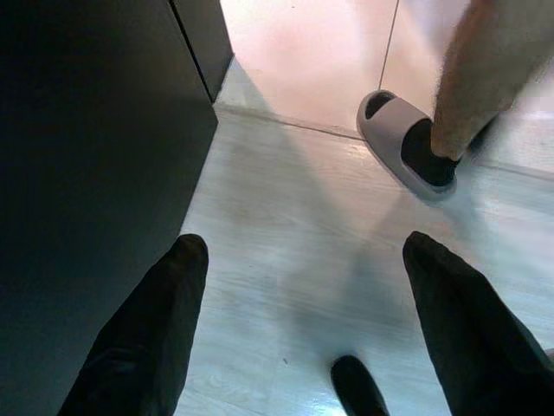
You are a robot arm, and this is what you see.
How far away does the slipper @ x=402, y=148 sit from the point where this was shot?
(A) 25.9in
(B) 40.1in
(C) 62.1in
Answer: (A)
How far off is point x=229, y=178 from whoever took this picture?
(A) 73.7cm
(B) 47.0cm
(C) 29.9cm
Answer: (A)
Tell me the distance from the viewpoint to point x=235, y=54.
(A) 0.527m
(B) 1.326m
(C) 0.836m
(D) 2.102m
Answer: (C)
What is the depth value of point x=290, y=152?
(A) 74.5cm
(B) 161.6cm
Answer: (A)
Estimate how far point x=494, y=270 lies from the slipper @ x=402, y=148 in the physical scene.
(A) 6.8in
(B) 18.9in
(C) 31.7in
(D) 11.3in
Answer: (D)
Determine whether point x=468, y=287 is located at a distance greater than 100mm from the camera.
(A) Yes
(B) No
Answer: (B)
